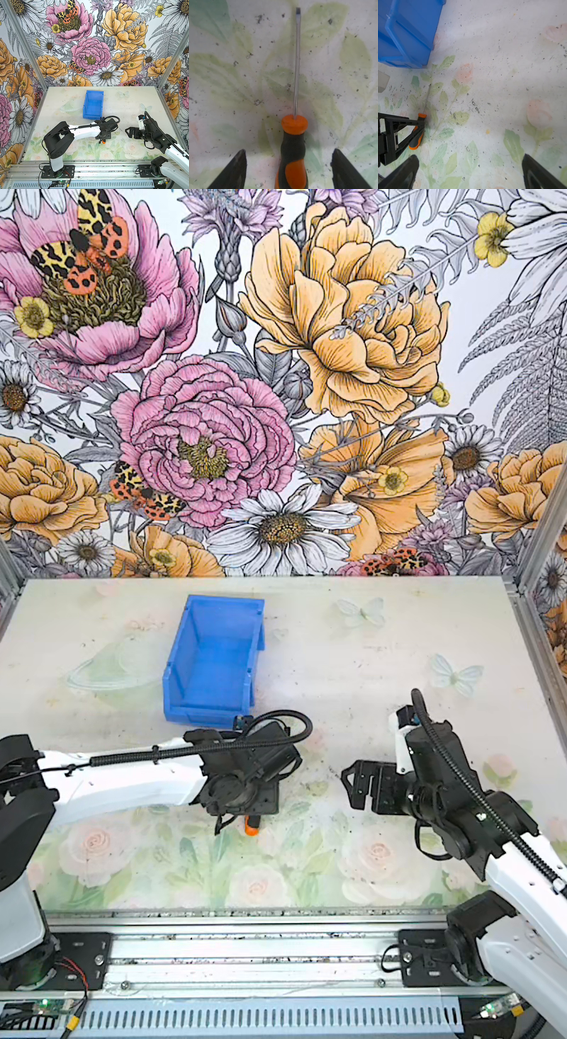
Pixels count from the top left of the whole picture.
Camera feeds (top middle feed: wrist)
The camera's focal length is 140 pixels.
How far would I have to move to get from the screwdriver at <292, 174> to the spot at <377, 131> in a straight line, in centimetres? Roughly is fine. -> My estimate is 8cm.
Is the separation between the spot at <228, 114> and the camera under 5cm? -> No
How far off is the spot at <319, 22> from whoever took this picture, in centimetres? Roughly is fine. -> I'd say 10cm.
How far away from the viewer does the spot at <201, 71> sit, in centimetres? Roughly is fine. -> It's roughly 10cm from the lens.
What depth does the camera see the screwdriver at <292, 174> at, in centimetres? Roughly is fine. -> 10cm from the camera.
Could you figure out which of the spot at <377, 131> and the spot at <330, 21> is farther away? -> That would be the spot at <377, 131>.
